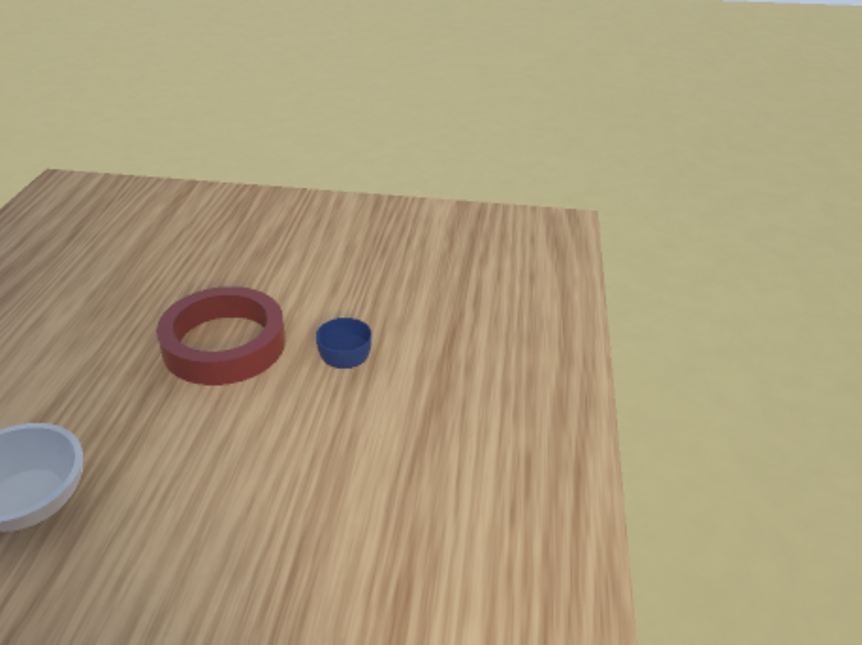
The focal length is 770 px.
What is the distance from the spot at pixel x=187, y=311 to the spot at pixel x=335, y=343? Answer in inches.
5
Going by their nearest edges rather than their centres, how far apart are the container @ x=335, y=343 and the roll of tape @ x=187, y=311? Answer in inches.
1
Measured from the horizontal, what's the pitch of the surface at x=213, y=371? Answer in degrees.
89
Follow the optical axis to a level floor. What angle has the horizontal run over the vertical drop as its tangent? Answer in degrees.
53
